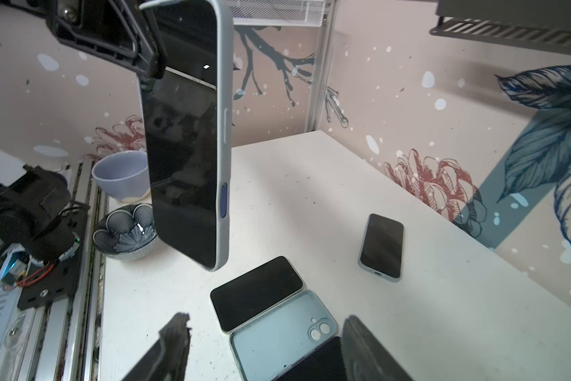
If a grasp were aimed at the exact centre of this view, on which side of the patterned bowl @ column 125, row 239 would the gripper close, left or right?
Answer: right
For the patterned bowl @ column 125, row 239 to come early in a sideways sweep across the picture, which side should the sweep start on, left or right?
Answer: left
